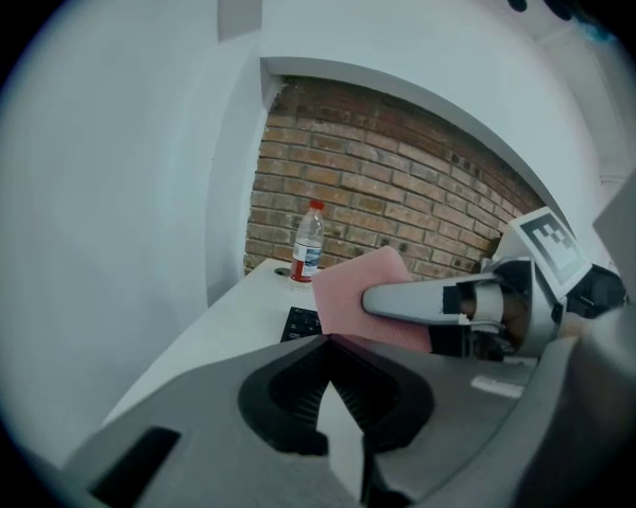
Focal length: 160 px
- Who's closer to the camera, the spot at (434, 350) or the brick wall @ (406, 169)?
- The spot at (434, 350)
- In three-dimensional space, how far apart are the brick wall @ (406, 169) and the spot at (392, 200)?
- 13.2 centimeters
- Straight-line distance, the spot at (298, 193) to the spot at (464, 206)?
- 67.2 centimeters
